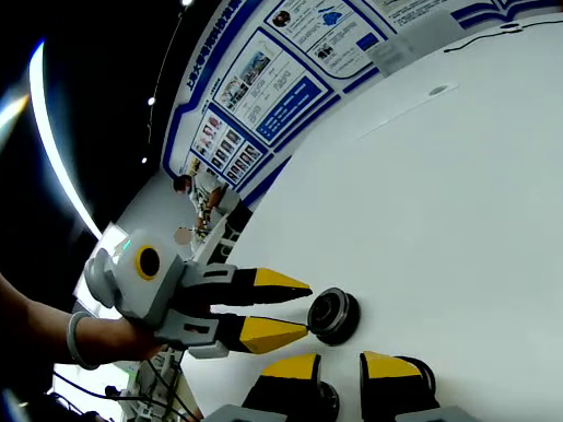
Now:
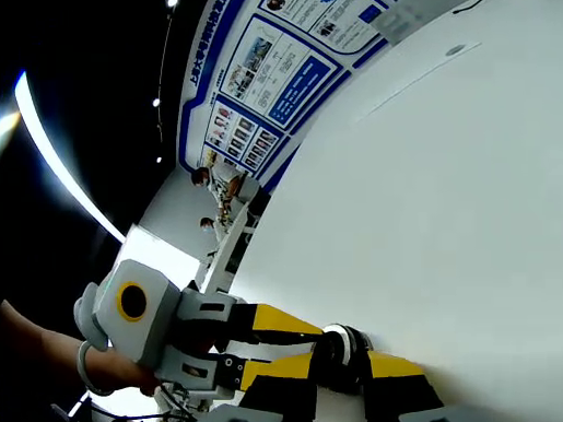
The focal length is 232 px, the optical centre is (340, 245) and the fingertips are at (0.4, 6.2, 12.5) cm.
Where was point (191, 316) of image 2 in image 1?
[195, 282]
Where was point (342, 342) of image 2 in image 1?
[340, 302]
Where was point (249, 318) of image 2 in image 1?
[250, 279]
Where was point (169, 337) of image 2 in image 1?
[172, 302]
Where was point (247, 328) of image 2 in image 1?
[248, 287]
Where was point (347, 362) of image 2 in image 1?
[339, 323]
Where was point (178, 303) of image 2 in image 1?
[183, 272]
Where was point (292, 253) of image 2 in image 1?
[284, 252]
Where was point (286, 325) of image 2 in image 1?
[283, 282]
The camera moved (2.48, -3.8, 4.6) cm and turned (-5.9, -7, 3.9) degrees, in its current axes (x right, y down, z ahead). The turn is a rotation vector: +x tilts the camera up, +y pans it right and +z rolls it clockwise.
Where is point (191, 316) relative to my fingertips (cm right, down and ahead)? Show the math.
Same point in image 1: (195, 282)
Lens distortion: too large to triangulate
Estimated depth ≈ 14.7 cm
Right of the camera ≈ -11.5 cm
Down from the camera ≈ 5.5 cm
Offset = (right, down, depth) - fingertips = (-11.5, 5.5, 14.7) - (0.4, 6.2, 12.5) = (-11.9, -0.7, 2.2) cm
Would closing now pinch that exact spot? no
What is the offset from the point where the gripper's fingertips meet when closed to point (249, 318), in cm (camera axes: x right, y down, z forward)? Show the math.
Same point in image 1: (250, 279)
Lens distortion: too large to triangulate
Estimated depth ≈ 14.1 cm
Right of the camera ≈ -6.0 cm
Down from the camera ≈ 4.9 cm
Offset = (right, down, depth) - fingertips = (-6.0, 4.9, 14.1) - (0.4, 6.2, 12.5) = (-6.4, -1.3, 1.6) cm
Would closing now pinch that exact spot? no
